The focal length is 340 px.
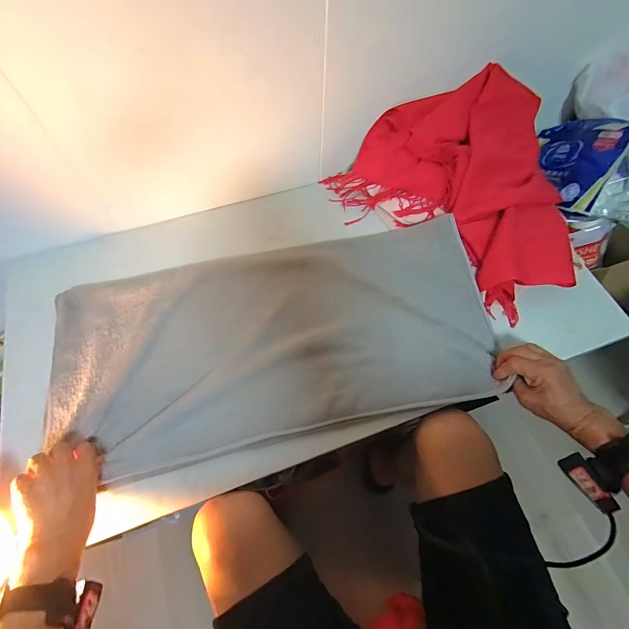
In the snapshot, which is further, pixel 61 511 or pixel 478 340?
pixel 478 340

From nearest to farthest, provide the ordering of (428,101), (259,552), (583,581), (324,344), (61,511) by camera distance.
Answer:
(61,511) < (259,552) < (324,344) < (428,101) < (583,581)

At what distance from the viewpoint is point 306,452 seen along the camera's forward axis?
0.484 m

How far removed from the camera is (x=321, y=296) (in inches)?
22.19

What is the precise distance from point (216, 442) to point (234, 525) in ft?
0.356

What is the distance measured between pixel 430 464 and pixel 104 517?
418 millimetres

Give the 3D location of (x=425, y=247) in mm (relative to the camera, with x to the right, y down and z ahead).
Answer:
(191, -116, 585)

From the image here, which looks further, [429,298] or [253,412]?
[429,298]

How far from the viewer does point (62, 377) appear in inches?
19.60

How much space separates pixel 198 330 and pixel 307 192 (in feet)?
1.177

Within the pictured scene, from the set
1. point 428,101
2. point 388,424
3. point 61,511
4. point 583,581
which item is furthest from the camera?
point 583,581

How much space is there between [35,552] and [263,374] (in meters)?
0.310

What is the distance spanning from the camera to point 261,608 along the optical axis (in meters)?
0.427

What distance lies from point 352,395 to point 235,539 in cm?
23.5

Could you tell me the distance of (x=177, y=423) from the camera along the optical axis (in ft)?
1.561

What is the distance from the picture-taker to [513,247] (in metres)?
0.559

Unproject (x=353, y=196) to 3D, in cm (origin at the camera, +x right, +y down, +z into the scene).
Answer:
(7.7, -23.5, 67.3)

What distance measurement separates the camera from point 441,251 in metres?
0.577

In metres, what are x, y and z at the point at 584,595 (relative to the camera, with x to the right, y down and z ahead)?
(0.615, 0.641, 0.771)

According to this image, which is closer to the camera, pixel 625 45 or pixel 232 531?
pixel 232 531

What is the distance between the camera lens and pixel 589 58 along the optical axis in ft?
2.225

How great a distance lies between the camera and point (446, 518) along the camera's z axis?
43.7cm

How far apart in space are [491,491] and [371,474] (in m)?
0.443
